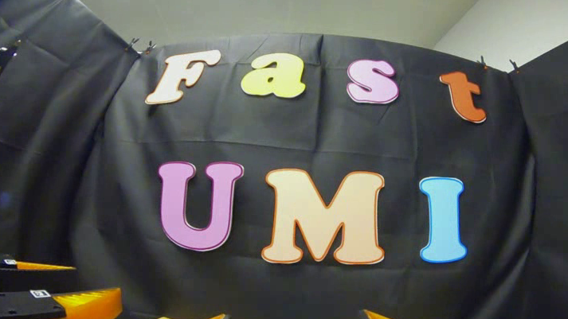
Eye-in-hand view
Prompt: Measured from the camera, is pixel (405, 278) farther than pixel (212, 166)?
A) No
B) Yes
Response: A

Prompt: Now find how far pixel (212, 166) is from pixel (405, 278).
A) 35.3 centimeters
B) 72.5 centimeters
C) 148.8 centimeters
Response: B

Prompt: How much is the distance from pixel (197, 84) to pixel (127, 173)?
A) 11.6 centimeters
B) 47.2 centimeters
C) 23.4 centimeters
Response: B

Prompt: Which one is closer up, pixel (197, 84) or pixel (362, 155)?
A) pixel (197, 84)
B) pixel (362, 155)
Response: B

